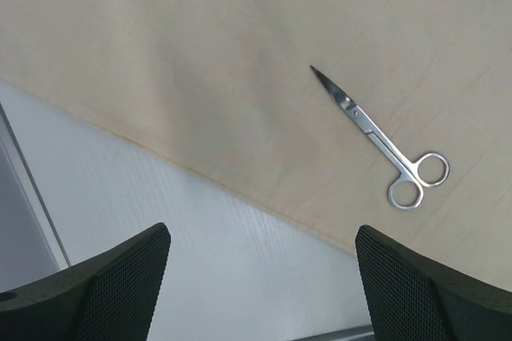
How far past the fingertips, in the pointing direction, is the tan cloth at (187, 62)? Give it in inches. Reply in plain English.
Around 5.9 inches forward.
left/right distance from the fingertips to the tan cloth at (187, 62)
Give it in inches. Reply in plain English.
Roughly 2.1 inches to the left for the tan cloth at (187, 62).
